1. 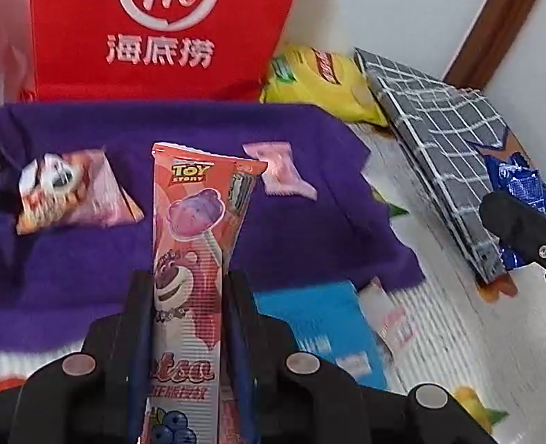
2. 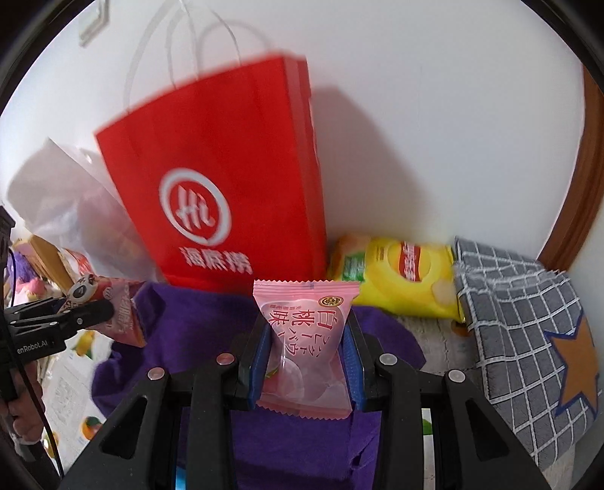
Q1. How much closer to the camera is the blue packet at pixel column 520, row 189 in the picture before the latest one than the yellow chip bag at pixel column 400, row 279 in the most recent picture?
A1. 89 mm.

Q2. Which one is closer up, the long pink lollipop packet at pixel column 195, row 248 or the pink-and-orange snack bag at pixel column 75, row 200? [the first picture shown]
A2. The long pink lollipop packet.

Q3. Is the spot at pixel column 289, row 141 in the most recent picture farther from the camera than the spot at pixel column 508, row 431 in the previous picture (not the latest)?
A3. No.

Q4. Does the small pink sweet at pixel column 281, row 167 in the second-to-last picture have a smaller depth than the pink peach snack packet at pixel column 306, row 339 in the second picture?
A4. No.

